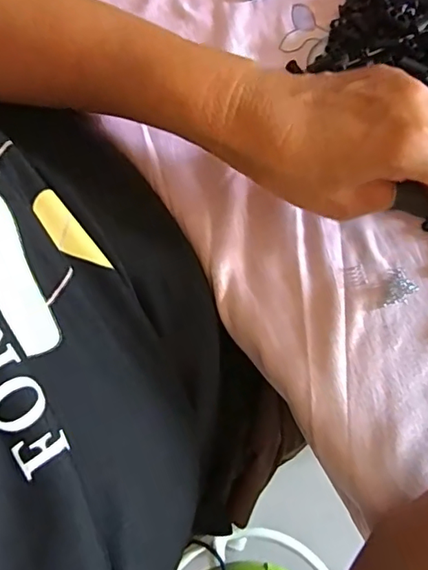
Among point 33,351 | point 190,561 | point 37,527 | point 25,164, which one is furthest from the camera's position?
point 190,561

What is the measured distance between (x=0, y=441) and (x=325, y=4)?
1.103 feet

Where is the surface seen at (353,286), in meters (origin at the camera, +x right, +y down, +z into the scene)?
(0.087, 0.001, 0.303)

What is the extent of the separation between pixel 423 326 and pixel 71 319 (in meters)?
0.204

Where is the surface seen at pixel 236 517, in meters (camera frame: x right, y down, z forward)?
(0.019, 0.177, 0.394)

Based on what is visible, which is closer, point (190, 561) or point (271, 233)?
point (271, 233)

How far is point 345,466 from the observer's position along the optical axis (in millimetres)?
290

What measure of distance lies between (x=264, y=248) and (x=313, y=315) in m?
0.051

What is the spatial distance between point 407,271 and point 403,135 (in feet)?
0.376

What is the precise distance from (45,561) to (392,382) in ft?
0.655

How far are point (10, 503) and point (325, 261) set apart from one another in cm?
20.6

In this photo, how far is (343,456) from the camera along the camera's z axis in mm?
290

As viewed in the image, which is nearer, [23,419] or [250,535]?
[23,419]

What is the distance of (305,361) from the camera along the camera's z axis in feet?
0.968

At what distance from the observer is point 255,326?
0.305 meters

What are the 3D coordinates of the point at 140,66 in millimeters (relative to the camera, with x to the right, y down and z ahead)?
(-35, -106, 236)

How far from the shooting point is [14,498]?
18.5 cm

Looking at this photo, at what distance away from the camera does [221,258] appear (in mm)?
306

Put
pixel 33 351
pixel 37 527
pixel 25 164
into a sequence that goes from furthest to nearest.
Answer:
1. pixel 25 164
2. pixel 33 351
3. pixel 37 527

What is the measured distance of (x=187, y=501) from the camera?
261 mm

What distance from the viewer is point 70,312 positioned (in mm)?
230

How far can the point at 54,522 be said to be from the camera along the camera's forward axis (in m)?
0.192

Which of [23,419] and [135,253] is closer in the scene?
[23,419]
